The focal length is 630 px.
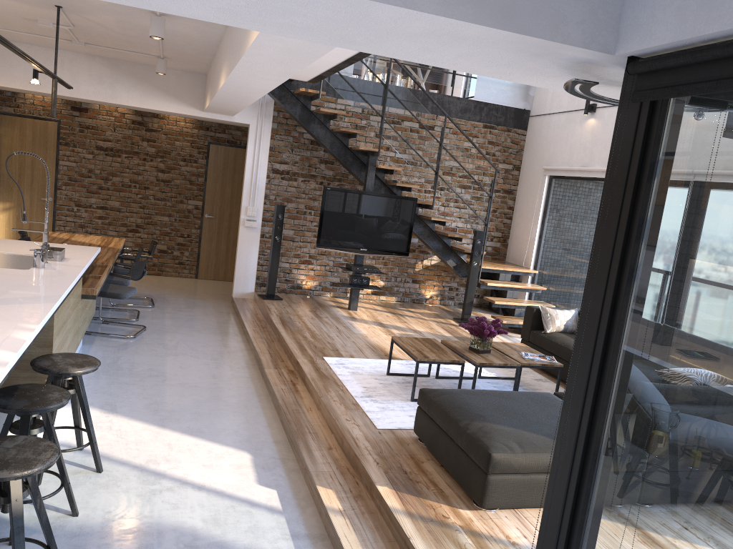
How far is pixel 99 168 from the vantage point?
30.4 feet

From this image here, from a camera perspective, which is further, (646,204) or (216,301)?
(216,301)

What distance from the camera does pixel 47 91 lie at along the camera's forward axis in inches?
289

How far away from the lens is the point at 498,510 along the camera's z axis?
3.36 metres

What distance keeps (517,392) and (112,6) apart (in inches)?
161

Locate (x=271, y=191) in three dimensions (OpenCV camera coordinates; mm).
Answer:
(-1240, -1209, 8298)

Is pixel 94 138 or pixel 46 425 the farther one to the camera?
pixel 94 138

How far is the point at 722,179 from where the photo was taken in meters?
1.60

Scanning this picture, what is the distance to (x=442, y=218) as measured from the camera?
8.18 metres

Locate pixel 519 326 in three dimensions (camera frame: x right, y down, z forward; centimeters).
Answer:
(190, 52, 790)

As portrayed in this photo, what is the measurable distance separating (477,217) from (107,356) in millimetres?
4739

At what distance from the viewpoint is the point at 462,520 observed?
321 cm

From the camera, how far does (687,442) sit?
1.65 meters

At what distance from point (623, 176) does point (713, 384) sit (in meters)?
0.66

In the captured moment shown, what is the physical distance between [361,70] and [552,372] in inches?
158

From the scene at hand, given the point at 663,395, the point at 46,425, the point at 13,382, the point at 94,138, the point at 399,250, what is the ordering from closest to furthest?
the point at 663,395 → the point at 46,425 → the point at 13,382 → the point at 399,250 → the point at 94,138

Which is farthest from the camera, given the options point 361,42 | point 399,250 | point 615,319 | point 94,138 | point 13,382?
point 94,138

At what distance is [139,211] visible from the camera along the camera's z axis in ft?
31.3

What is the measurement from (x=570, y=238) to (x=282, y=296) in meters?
3.82

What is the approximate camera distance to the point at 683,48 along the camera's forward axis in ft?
5.33

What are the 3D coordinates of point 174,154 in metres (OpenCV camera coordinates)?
(-2.88, -1.94, 9.52)

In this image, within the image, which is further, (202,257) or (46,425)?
(202,257)

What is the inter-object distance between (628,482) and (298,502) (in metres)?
2.18
